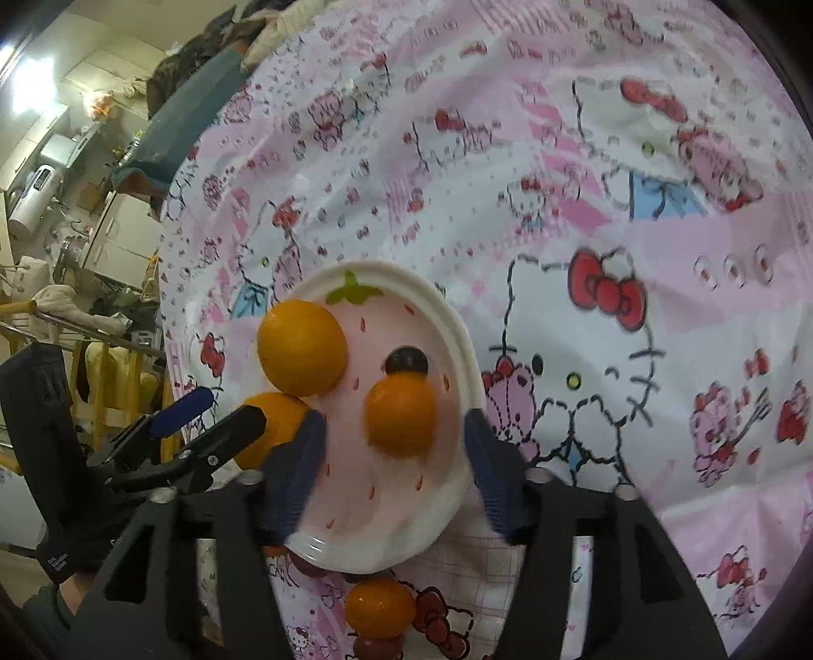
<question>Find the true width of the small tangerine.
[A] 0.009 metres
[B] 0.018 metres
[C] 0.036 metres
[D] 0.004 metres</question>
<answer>C</answer>
